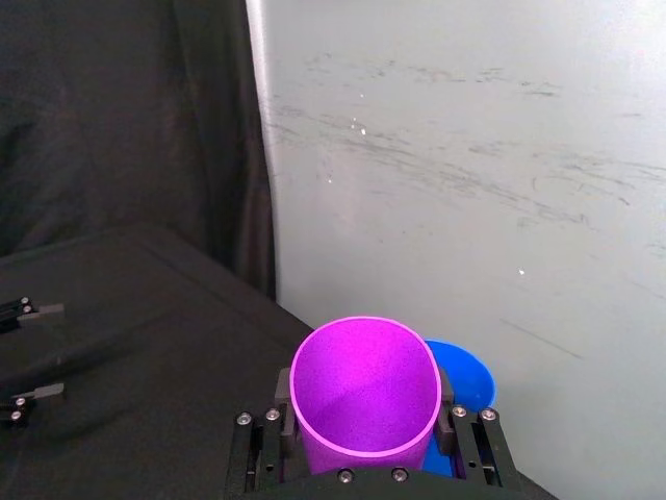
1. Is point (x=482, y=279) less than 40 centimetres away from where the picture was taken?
no
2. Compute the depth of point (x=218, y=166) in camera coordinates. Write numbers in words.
eighty-five centimetres
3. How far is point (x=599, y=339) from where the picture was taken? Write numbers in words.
fifty-two centimetres
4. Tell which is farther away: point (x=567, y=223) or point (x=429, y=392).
point (x=567, y=223)
